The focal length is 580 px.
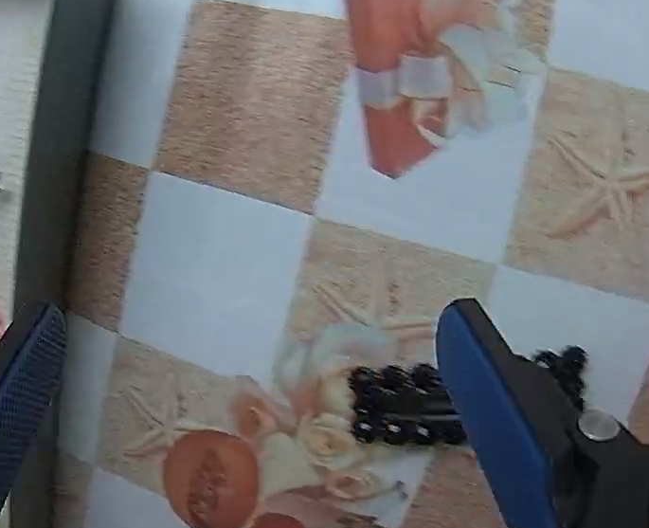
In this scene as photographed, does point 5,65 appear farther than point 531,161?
Yes

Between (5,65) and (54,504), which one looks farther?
(54,504)

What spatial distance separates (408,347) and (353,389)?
24mm

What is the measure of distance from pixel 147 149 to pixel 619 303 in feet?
0.591

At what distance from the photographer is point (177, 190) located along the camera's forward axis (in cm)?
20.9

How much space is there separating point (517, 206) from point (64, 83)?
0.164 m

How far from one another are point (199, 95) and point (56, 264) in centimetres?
8.8

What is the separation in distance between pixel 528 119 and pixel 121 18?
0.158 metres

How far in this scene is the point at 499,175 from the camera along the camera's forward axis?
18.5 centimetres

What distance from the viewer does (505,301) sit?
7.50 inches

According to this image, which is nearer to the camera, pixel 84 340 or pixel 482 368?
pixel 482 368

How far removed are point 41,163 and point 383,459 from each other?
0.164 metres

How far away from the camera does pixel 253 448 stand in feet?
0.716

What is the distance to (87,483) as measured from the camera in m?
0.240

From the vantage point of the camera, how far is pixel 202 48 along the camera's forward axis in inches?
7.84

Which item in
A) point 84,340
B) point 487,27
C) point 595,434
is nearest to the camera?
point 595,434

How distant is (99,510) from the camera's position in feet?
0.790

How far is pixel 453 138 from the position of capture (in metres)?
0.186

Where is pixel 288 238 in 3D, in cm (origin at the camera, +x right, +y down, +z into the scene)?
(-1.3, -0.9, 20.3)

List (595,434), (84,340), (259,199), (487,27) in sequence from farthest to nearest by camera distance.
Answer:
(84,340) > (259,199) > (487,27) > (595,434)

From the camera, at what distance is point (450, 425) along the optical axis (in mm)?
194

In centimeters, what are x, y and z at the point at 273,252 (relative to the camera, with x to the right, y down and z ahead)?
(-1.8, -0.4, 20.5)

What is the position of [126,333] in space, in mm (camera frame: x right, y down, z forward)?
(-78, 29, 223)
